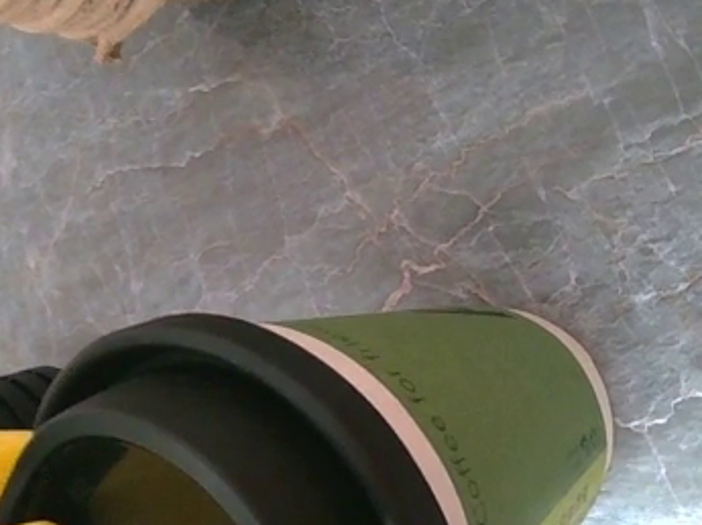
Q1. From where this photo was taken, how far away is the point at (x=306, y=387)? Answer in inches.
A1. Approximately 4 inches.

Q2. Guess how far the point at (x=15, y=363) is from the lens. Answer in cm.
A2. Approximately 36 centimeters.

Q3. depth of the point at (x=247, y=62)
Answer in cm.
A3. Approximately 26 centimeters.

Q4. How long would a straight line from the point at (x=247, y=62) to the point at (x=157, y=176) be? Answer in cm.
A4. Approximately 6 centimeters.

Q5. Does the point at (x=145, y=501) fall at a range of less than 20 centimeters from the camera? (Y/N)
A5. Y.

